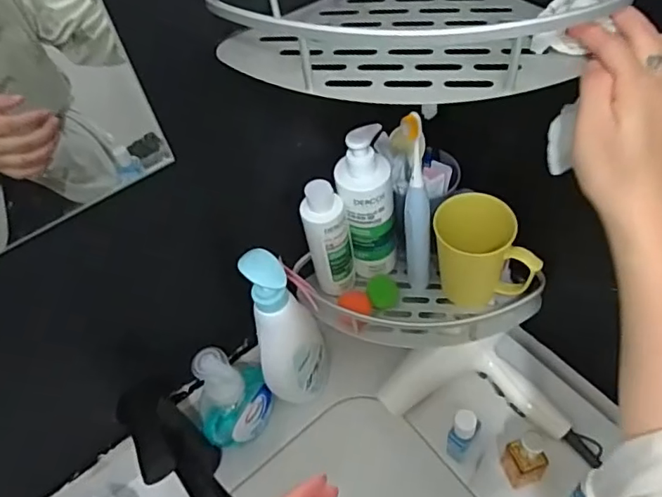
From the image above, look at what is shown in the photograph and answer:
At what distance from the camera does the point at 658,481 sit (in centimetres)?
29.8

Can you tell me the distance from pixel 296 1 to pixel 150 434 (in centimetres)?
39.6

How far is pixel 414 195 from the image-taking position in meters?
0.53

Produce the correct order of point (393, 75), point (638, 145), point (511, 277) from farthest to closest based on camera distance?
1. point (511, 277)
2. point (393, 75)
3. point (638, 145)

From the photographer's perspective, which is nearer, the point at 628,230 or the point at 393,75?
the point at 628,230

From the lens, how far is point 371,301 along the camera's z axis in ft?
2.05

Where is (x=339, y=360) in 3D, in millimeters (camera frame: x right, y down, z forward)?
(12, 147, 720)

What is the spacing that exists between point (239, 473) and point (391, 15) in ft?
1.77

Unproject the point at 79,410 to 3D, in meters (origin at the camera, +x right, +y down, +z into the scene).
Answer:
(-0.284, 0.183, 0.645)

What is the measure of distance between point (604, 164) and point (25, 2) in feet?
2.49

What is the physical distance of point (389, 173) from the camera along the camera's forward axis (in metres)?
0.55

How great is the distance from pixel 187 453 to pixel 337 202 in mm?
304

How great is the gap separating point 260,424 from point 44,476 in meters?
0.23

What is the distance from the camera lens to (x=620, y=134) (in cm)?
30.2

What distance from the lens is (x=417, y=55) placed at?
37.3cm

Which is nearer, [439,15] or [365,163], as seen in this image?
[439,15]

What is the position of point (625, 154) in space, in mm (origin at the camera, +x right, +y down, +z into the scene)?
(174, -55, 302)

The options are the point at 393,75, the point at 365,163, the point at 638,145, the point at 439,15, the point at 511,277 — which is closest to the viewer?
the point at 638,145

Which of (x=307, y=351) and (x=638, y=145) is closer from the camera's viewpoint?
(x=638, y=145)

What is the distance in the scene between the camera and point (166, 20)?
0.39 metres

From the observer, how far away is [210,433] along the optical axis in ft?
2.12

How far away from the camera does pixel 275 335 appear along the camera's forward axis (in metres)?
0.57

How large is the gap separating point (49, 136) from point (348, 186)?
35.7cm
